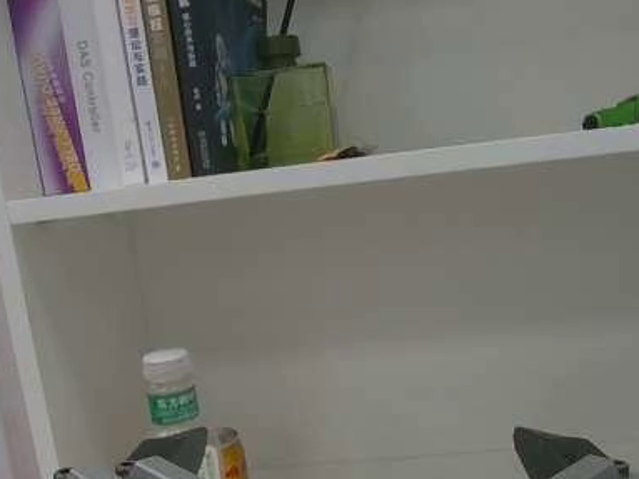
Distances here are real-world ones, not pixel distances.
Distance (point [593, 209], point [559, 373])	18.5 cm
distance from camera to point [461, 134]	70.8 cm
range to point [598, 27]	68.1 cm
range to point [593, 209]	70.2 cm
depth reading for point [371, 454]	75.8 cm
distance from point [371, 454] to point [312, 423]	7.9 cm
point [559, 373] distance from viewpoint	72.4 cm
